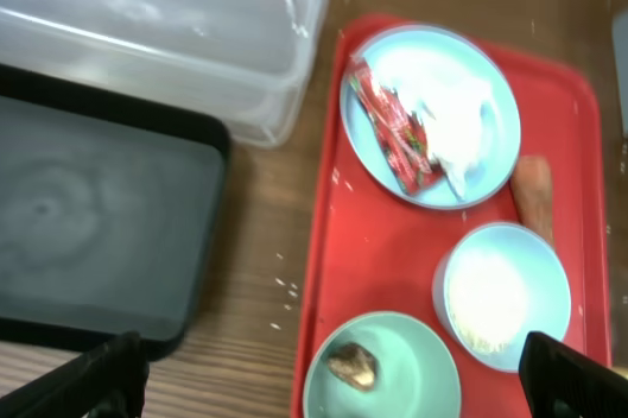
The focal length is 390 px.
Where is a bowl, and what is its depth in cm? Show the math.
Pixel: (413, 399)
Endpoints: (310, 369), (456, 369)
Size in the image = 456 - 310 = 146 px
True size ~ 11.2 cm
Distance from the camera = focal length * true size / size in the image = 390 * 11.2 / 146 = 29.9 cm
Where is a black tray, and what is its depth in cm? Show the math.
Pixel: (92, 165)
Endpoints: (57, 346), (95, 89)
Size in the image = sqrt((95 - 57)**2 + (346 - 89)**2) = 260 px
True size ~ 19.2 cm
Distance from the camera = focal length * true size / size in the image = 390 * 19.2 / 260 = 28.8 cm
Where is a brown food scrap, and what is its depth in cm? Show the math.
Pixel: (353, 363)
Endpoints: (334, 351), (376, 379)
Size in the image = sqrt((376 - 334)**2 + (379 - 351)**2) = 50 px
True size ~ 3.7 cm
Distance from the camera = focal length * true size / size in the image = 390 * 3.7 / 50 = 28.9 cm
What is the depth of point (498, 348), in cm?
34.0
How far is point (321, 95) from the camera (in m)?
0.369
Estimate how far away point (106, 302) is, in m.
0.292
